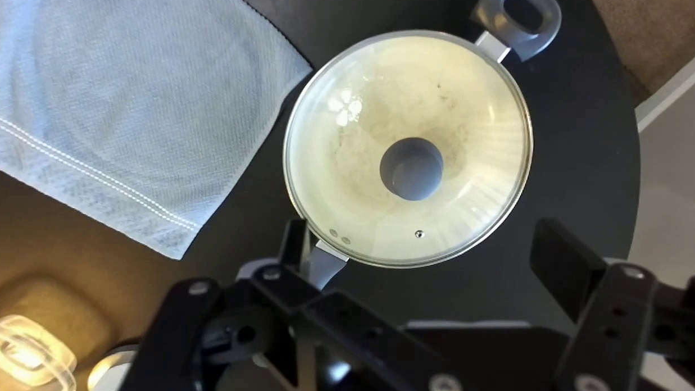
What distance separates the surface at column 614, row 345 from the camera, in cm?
About 8.2 cm.

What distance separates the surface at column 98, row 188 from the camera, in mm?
I'd estimate 524 mm.

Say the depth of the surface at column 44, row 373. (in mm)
Looks like 633 mm.

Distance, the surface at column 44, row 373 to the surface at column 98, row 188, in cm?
About 34.0 cm, straight-line.

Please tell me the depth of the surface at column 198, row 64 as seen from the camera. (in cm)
Looks like 47.1 cm.

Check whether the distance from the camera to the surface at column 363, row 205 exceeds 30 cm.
yes

